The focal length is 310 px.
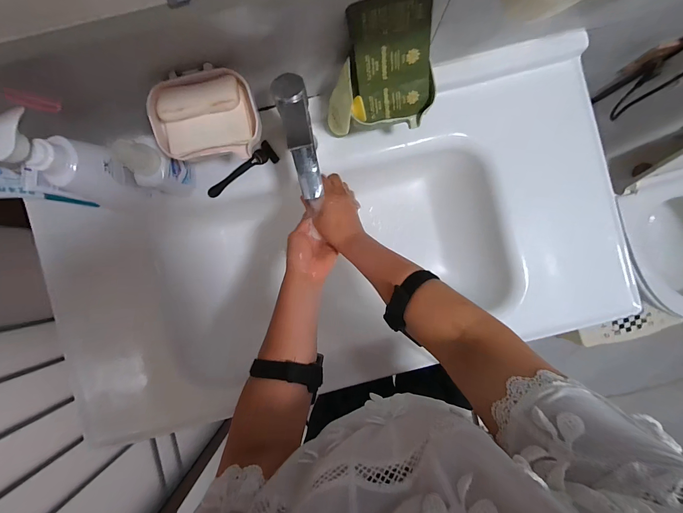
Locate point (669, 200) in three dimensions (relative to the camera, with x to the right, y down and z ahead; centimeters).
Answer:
(108.7, -18.5, 103.0)

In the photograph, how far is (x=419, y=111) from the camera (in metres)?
0.467

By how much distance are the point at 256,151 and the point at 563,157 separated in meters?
0.600

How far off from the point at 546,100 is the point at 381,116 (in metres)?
0.367

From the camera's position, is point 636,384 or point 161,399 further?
point 636,384

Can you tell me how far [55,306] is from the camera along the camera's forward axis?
540 millimetres

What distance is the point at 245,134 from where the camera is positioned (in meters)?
0.405

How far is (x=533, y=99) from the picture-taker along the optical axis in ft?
2.002

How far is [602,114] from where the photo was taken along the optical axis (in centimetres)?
83.7

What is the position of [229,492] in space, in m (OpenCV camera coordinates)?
(-0.101, 0.212, 0.280)

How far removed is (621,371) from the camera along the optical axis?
1436 mm

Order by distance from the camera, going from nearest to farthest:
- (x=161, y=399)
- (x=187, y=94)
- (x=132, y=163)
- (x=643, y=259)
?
(x=187, y=94) → (x=132, y=163) → (x=161, y=399) → (x=643, y=259)

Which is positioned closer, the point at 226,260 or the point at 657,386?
the point at 226,260

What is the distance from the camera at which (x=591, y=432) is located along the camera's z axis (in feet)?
0.646

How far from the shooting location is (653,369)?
142.0cm

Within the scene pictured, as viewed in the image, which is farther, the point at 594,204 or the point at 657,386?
the point at 657,386

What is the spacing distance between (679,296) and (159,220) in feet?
4.987

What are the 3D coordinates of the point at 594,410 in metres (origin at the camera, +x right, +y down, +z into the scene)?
(0.174, 0.106, 0.214)

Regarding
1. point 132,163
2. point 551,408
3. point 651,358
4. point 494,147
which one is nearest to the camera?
point 551,408

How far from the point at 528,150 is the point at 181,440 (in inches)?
44.70

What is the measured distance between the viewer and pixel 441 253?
660 mm

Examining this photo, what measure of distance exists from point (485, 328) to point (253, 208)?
50.3cm

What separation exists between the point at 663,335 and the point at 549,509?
6.042 ft
